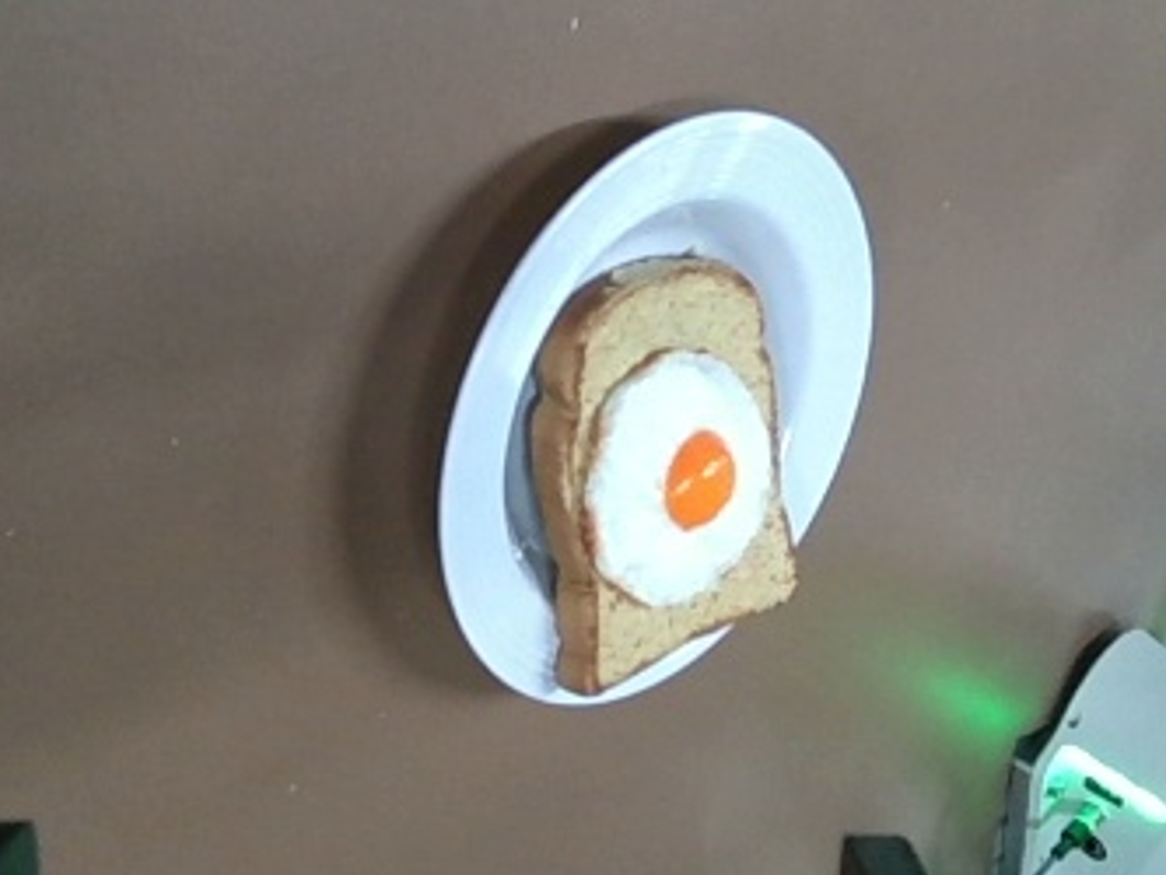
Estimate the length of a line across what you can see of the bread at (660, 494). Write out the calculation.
Actual size ≈ 13.9 cm
Edge pixels: (637, 265), (676, 644)
Size in the image = √((676 - 637)² + (644 - 265)²) = 381 px
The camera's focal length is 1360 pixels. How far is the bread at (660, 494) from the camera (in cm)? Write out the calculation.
Depth = focal length × actual size / size in the image = 1360 × 13.9 / 381 = 49.6 cm
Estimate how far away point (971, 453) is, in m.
0.717
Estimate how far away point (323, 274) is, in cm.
39.6
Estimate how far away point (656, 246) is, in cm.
47.8
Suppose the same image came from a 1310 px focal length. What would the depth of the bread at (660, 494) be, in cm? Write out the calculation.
Depth = focal length × actual size / size in the image = 1310 × 13.9 / 381 = 47.8 cm
